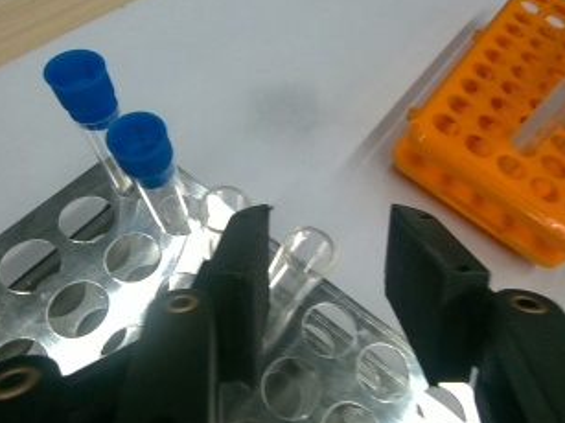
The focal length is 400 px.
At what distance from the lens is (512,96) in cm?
26.2

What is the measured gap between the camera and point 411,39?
352mm

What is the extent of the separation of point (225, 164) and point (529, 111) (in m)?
0.201

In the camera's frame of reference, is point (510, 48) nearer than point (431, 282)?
No

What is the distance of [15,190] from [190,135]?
0.342 ft

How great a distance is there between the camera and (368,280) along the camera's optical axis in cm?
23.4

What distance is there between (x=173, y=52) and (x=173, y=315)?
0.276m

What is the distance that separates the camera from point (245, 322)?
0.075 meters

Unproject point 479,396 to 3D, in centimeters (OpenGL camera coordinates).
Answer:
(3.5, -3.3, -7.0)

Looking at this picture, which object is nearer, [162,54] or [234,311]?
[234,311]

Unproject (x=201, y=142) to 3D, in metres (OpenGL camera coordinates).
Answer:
(-0.053, 0.045, -0.263)

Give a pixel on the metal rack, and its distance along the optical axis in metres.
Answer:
[41,285], 0.133 metres

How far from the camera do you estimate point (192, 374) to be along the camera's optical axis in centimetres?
5.5

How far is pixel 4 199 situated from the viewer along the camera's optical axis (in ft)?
0.733

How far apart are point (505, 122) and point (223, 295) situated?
0.239 meters

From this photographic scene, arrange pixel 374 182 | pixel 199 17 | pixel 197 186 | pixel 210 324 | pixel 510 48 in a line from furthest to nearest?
pixel 199 17 → pixel 510 48 → pixel 374 182 → pixel 197 186 → pixel 210 324

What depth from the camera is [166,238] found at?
14.8 centimetres

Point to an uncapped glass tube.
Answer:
(293, 267)

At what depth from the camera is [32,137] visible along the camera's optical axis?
0.245 metres
